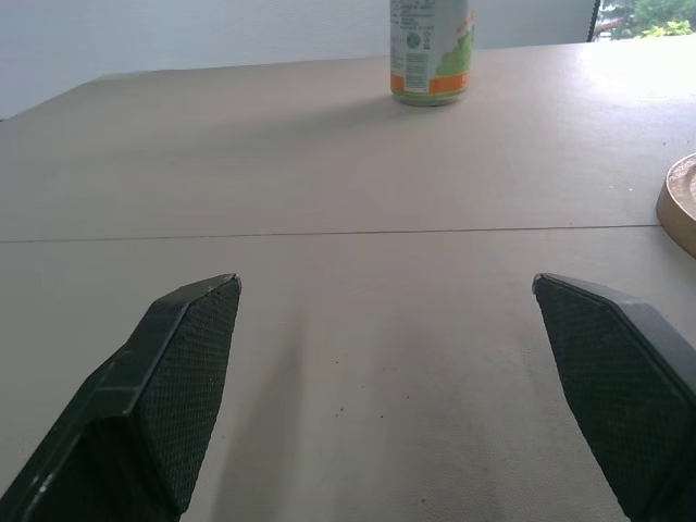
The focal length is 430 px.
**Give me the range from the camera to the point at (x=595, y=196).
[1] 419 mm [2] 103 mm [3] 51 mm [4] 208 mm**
4

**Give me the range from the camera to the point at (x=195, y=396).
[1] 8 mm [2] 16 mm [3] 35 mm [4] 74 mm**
4

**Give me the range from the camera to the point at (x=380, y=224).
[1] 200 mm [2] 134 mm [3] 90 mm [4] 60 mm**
1

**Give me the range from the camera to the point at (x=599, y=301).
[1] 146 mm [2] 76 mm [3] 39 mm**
2

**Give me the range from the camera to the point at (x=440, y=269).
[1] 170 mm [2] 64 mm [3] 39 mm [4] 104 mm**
1

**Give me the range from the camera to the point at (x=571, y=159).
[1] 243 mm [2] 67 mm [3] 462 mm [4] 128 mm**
1

